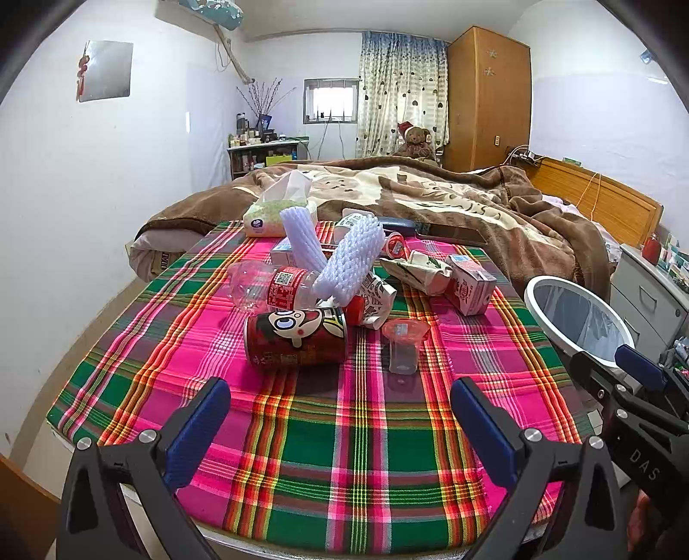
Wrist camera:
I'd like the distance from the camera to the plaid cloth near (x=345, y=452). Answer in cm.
Approx. 17.0 cm.
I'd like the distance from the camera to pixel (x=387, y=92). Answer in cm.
Approx. 200.6 cm.
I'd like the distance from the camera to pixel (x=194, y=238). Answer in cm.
Approx. 64.8 cm.
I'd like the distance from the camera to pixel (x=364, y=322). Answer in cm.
Approx. 27.2 cm.
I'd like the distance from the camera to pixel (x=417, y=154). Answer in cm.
Approx. 228.9 cm.
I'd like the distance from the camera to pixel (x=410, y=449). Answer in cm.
Approx. 17.0 cm.
